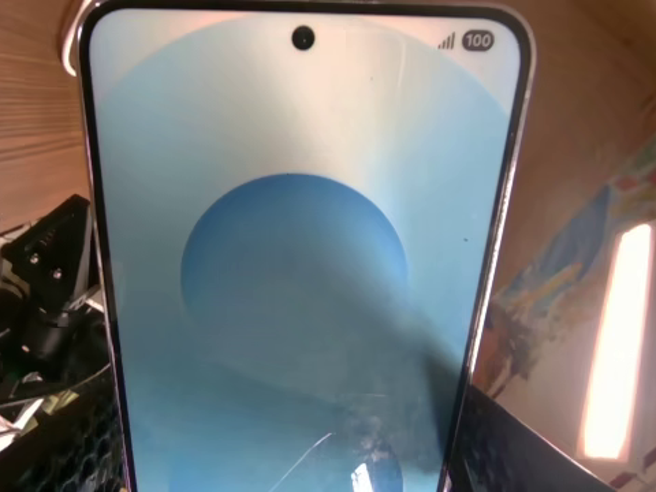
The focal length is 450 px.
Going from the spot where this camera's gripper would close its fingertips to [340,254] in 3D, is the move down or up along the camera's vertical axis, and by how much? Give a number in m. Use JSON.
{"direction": "up", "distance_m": 0.032}

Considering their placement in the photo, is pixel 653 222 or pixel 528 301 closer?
pixel 653 222

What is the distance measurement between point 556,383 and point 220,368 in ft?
8.583

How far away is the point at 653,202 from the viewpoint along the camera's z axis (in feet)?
7.270

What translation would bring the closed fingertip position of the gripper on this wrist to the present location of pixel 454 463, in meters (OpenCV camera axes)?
(0.036, 0.012, 0.002)

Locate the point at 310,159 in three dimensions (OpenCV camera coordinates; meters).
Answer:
(-0.003, -0.014, 0.073)

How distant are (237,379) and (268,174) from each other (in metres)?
0.041

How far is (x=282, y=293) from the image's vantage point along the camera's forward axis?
0.080m

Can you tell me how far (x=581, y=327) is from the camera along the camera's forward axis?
2.326 metres

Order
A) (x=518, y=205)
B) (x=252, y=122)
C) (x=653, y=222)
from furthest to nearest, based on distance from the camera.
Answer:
1. (x=653, y=222)
2. (x=518, y=205)
3. (x=252, y=122)

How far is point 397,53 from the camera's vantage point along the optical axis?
6.8 cm

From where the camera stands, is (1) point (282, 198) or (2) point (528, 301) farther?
(2) point (528, 301)

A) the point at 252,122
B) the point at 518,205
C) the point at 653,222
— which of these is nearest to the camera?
the point at 252,122

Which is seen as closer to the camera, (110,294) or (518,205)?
(110,294)

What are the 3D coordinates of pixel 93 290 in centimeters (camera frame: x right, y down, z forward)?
(-18.9, 3.6, 34.0)

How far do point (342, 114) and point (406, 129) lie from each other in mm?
11

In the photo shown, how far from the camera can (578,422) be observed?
2.142 meters

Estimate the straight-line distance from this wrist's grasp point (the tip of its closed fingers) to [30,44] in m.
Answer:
0.505

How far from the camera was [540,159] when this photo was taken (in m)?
0.854

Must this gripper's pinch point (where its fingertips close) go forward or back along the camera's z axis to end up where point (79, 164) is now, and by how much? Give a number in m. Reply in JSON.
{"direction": "forward", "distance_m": 0.596}

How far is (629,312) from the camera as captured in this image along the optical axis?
1.985 m

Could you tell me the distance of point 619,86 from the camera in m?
0.793

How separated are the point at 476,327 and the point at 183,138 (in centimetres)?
6.2

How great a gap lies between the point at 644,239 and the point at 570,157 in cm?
152.6

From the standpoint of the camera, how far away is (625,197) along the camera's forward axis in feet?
7.610

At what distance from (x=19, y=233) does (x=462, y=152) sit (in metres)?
0.757

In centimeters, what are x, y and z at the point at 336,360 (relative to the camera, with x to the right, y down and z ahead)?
(0.2, 2.2, 8.5)
